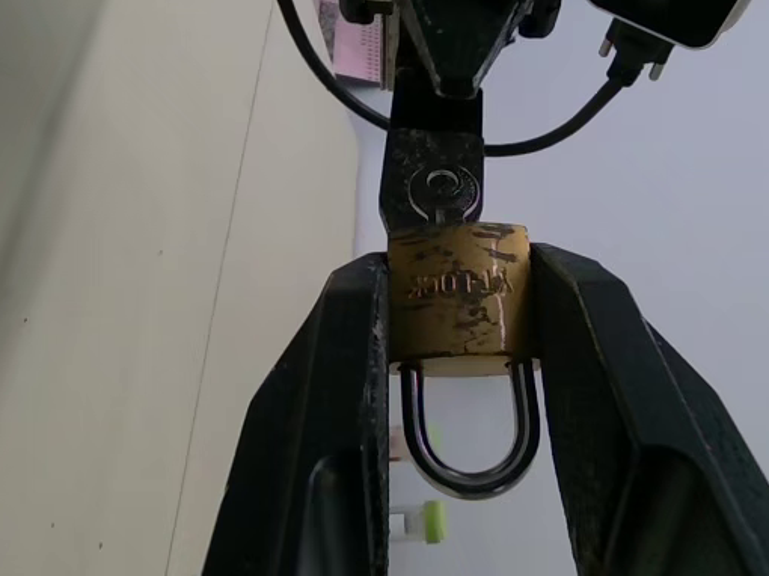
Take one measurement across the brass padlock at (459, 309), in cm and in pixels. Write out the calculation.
True size ≈ 2.1 cm
Opposite edges: (458, 225), (461, 356)
Size in pixels = √((461 - 458)² + (356 - 225)²) = 131 px
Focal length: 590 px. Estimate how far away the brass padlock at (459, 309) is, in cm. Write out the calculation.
Distance from the camera = focal length × true size / size in pixels = 590 × 2.1 / 131 = 9.5 cm
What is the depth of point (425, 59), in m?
0.10
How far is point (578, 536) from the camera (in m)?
0.07
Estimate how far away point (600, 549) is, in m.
0.07
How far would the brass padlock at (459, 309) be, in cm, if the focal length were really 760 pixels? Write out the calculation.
Distance from the camera = focal length × true size / size in pixels = 760 × 2.1 / 131 = 12.2 cm
